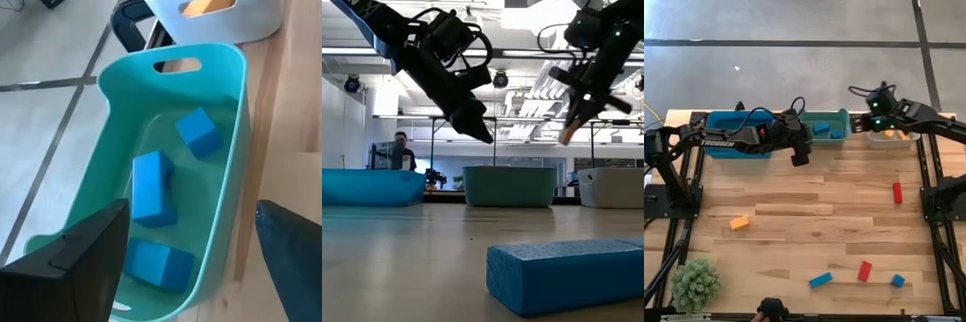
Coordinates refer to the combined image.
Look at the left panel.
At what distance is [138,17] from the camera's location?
0.386 meters

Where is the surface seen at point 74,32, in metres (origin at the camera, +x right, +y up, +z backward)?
(-0.681, 1.016, -2.316)

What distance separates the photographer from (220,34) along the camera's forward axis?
0.306 metres

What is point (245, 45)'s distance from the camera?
310 millimetres

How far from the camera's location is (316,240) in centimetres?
7.2

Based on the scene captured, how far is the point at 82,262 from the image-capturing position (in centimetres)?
6.3

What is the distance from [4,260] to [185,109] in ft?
5.254

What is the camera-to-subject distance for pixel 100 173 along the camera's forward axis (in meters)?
0.276

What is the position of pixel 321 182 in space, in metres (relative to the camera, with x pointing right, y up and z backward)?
(0.122, -0.017, -0.214)

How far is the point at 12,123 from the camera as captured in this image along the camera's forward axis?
2125 millimetres

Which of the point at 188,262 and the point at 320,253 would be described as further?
the point at 188,262

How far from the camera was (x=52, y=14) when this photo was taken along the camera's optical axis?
265.3 centimetres

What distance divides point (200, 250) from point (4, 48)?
3194 mm

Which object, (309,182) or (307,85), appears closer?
(309,182)

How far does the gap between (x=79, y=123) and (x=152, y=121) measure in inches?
60.05

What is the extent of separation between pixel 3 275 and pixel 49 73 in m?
2.412

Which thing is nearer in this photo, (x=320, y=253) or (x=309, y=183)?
(x=320, y=253)
